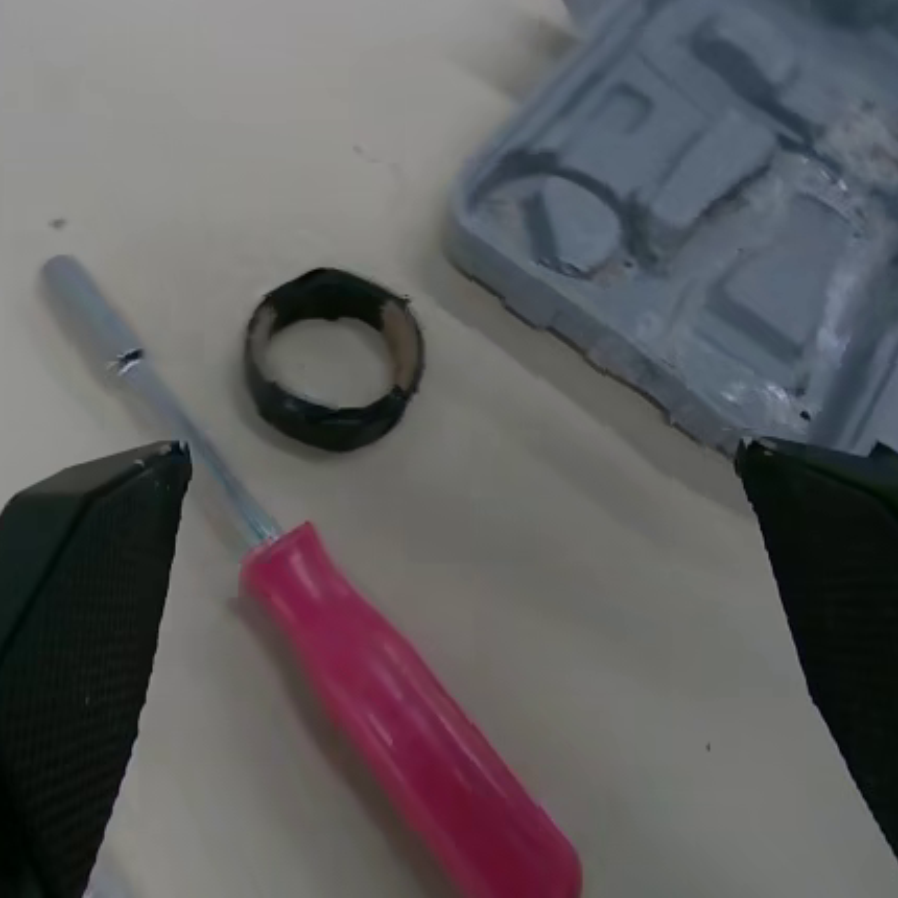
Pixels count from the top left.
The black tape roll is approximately 4.0 cm in width.
